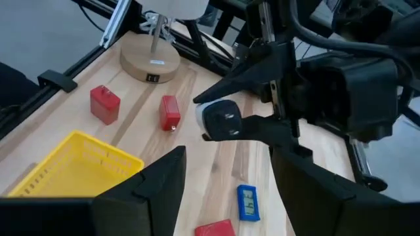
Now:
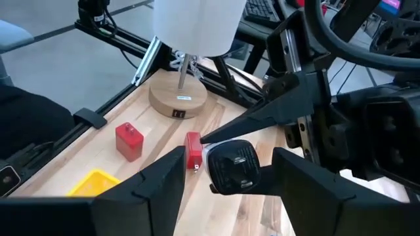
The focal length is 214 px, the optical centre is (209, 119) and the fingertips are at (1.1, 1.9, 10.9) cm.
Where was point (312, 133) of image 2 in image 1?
[280, 91]
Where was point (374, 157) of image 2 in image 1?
[322, 109]
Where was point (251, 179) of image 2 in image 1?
[237, 129]
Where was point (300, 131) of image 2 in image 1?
[272, 90]
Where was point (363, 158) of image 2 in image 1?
[314, 110]
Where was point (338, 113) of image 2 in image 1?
[300, 76]
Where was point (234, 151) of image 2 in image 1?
[224, 109]
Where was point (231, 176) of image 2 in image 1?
[222, 127]
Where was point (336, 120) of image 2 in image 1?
[298, 82]
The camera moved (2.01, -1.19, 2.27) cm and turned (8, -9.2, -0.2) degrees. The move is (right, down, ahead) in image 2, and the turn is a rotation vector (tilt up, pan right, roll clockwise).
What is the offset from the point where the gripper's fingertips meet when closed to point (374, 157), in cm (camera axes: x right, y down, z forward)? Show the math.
In image 1: (322, 109)
Lens distortion: small, but there's too little parallax to triangulate reliably
Estimated depth ≈ 13.7 cm
Right of the camera ≈ 10.7 cm
Down from the camera ≈ 2.5 cm
From the fingertips = (right, down, depth) − fingertips = (10.7, 2.5, 13.7) − (1.1, 1.9, 10.9) = (9.6, 0.6, 2.8) cm
Is that point where the fingertips would close? no
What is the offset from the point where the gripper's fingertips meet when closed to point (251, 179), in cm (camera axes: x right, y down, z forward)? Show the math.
In image 1: (237, 129)
Lens distortion: small
With the camera's turn undone = (237, 129) rotated by (-8, 9.2, 0.2) degrees = (274, 160)
Disparity in x = 274 − 251 = 23 px
Pixels from centre = 274 − 209 = 65 px
Depth = (focal length × move right − pixels from centre × move ahead) / disparity = (214 × 2.01 − 65 × 2.27) / 23 = (430.14 − 147.55) / 23 = 282.59 / 23 = 12.3 cm
Right of the camera = (x − centre x) × depth / focal length = (251 − 209) × 12.3 / 214 = 2.4 cm
Down from the camera = (y − centre y) × depth / focal length = (179 − 119) × 12.3 / 214 = 3.4 cm
From the fingertips = (right, down, depth) − fingertips = (2.4, 3.4, 12.3) − (1.1, 1.9, 10.9) = (1.3, 1.5, 1.4) cm
Is that point where the fingertips would close? no
